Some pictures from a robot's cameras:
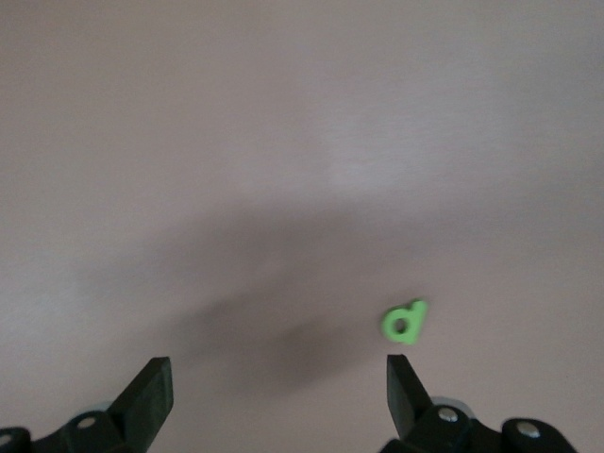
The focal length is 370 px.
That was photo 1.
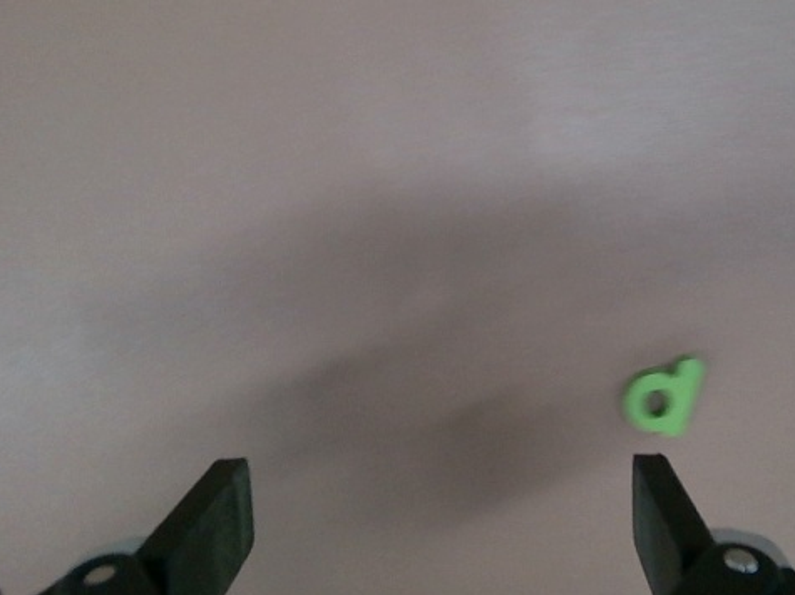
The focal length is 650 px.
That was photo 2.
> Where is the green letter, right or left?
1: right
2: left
1
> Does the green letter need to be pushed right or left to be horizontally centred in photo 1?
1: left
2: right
1
